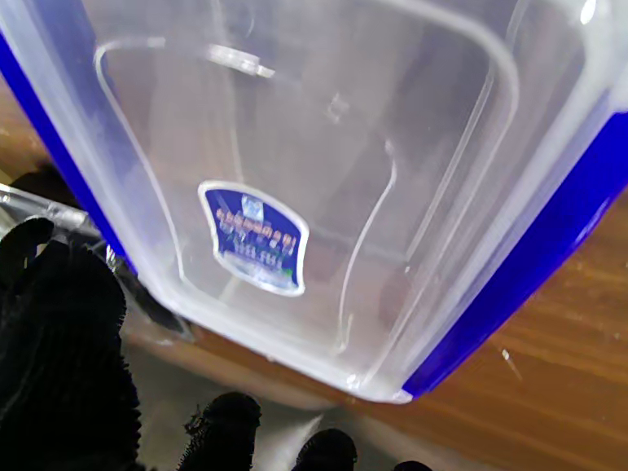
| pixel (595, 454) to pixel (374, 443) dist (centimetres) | 23 |
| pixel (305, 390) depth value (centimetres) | 51 |
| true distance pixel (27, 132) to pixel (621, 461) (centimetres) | 48 |
